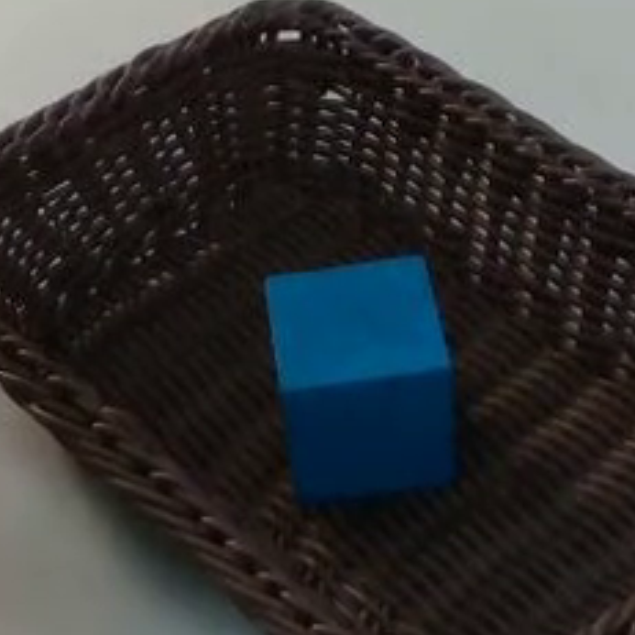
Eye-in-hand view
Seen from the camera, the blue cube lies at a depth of 474 millimetres.
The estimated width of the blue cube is 51 millimetres.
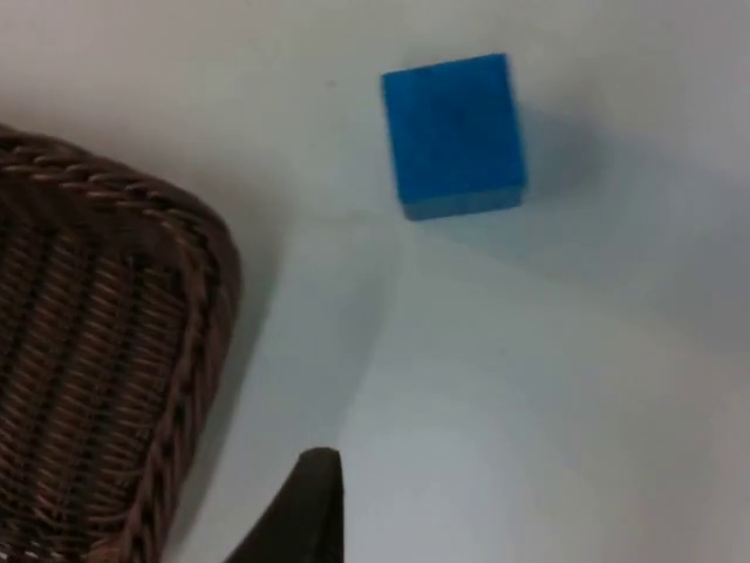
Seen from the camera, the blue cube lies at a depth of 268 millimetres.
